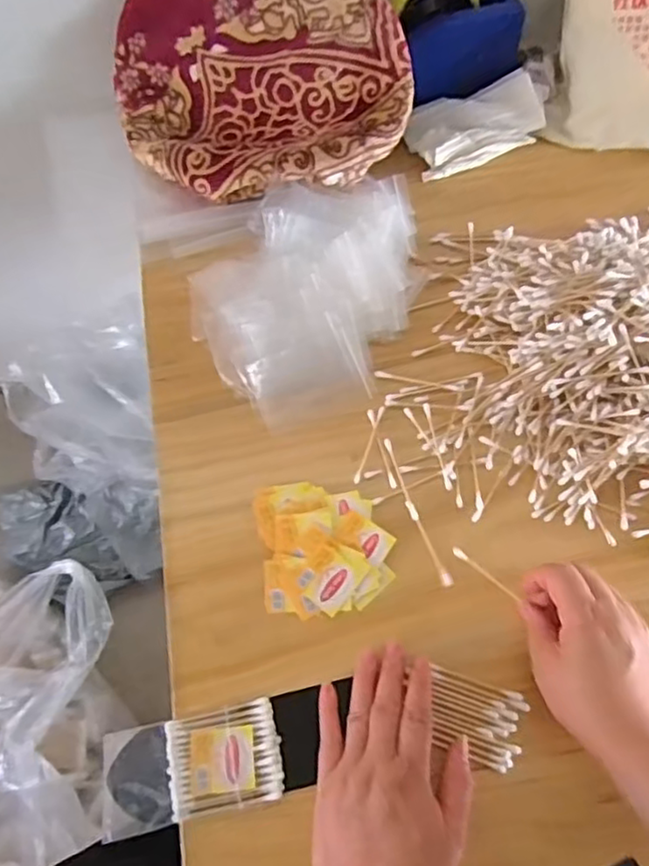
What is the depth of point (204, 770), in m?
0.44
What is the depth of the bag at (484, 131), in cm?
67.9
